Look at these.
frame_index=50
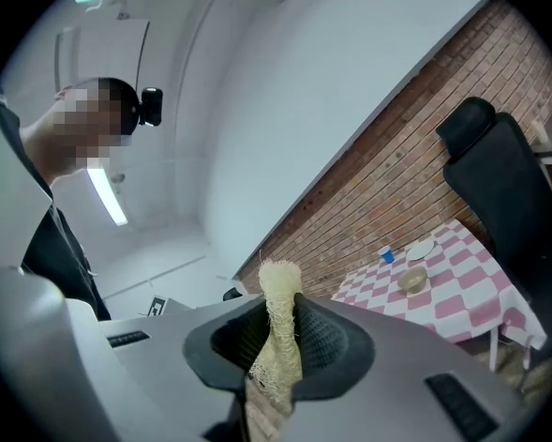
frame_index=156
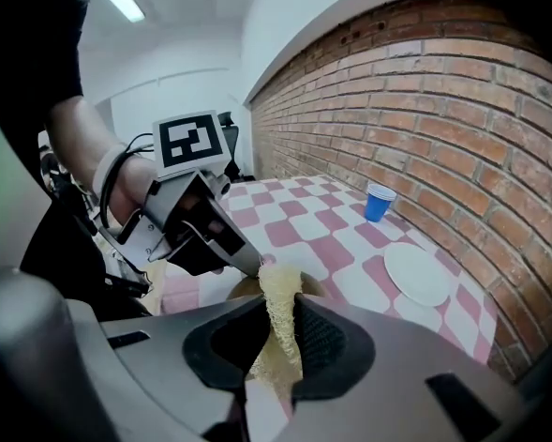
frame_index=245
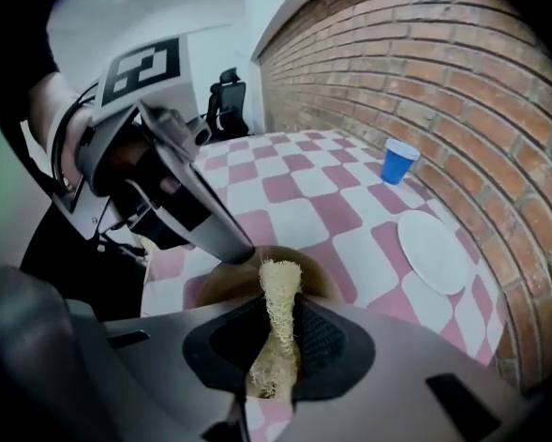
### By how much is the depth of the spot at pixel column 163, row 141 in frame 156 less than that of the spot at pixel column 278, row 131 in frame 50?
88.6 centimeters

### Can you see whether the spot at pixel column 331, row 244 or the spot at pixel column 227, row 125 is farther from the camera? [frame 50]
the spot at pixel column 227, row 125

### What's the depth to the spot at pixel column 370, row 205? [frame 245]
approx. 22.6 centimeters

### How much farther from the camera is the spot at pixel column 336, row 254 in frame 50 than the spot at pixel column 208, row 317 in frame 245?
100.2 centimeters

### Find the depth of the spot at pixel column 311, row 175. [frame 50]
approx. 89.6 centimeters

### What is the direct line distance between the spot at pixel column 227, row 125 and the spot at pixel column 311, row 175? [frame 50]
approx. 126.1 centimeters

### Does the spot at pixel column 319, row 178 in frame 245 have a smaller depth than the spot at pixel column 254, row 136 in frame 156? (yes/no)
yes

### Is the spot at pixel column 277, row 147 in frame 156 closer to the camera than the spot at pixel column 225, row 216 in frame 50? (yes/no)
yes

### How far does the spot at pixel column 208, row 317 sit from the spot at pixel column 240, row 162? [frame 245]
approx. 36.4 centimeters

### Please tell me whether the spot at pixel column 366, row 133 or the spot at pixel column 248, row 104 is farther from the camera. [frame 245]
the spot at pixel column 248, row 104

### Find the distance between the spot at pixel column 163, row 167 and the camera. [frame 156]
approx. 9.5 centimeters

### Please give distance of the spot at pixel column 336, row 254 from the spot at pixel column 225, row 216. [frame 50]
approx. 162.6 centimeters

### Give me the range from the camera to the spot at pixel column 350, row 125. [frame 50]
approx. 63.1 centimeters

